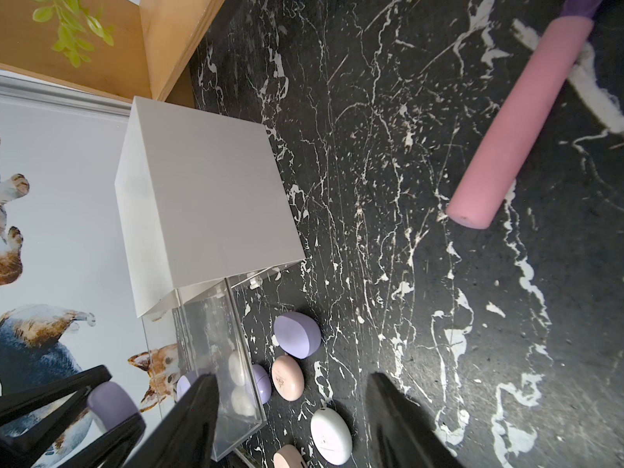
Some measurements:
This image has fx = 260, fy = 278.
Measured from the camera, the pink-handled toy fork seen at x=517, y=121 is 15.2 centimeters away.
From point x=309, y=328 to the pink-handled toy fork seen at x=517, y=121 it is 23.0 centimeters.
In terms of distance to the camera, between point x=98, y=417 and point x=300, y=89 the larger belongs to point x=300, y=89.
Between point x=98, y=417 and point x=498, y=168, the distance is 30.4 centimeters.
The distance separating point x=571, y=319 and point x=300, y=89 is roughly 27.6 centimeters.
The depth of point x=463, y=355 is 19.7 centimeters.
In camera coordinates, point x=571, y=319 has a depth of 15.8 centimeters.
The estimated depth of point x=309, y=328 from the camera is 28.1 centimeters.
